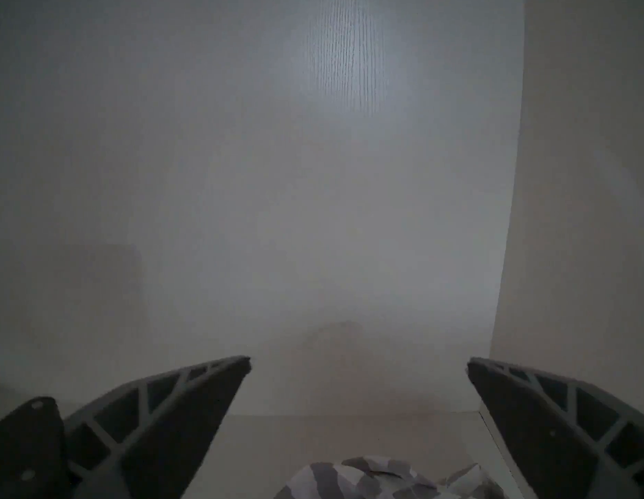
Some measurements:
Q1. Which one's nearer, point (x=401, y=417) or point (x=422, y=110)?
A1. point (x=422, y=110)

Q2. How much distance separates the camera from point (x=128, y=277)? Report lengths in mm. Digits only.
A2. 449

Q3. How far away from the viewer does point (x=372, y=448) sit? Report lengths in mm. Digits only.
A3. 421

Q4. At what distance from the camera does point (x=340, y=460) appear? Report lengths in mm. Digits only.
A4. 404

